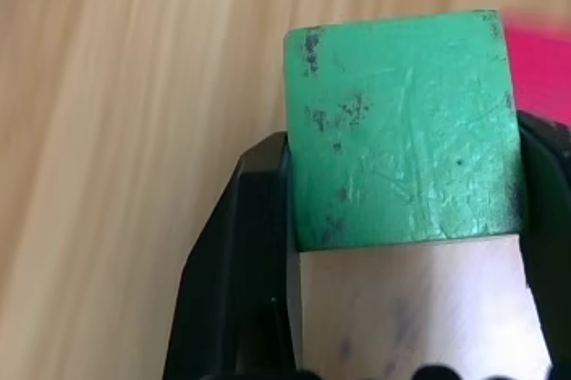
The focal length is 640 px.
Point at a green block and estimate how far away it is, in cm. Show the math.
Location: (398, 104)
Opposite edges: (290, 140), (515, 120)
Apparent size = sqrt((515 - 290)**2 + (140 - 120)**2) = 226 px
Physical size ~ 3.9 cm
Depth = focal length * physical size / apparent size = 640 * 3.9 / 226 = 11.0 cm
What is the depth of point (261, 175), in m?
0.102
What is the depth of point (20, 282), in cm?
21.3
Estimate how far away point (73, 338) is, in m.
0.206
